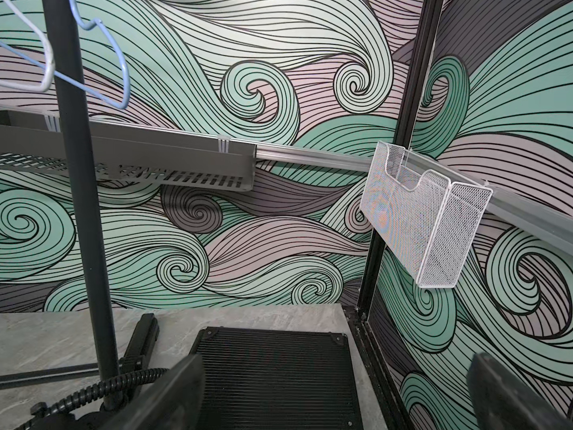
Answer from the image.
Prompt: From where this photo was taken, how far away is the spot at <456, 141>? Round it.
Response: 43 centimetres

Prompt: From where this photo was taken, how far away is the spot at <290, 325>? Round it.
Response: 68 centimetres

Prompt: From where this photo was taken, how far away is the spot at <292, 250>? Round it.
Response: 71 centimetres

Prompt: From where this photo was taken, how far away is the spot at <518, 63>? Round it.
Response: 32 centimetres

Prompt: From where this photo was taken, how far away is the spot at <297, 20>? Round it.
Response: 53 centimetres

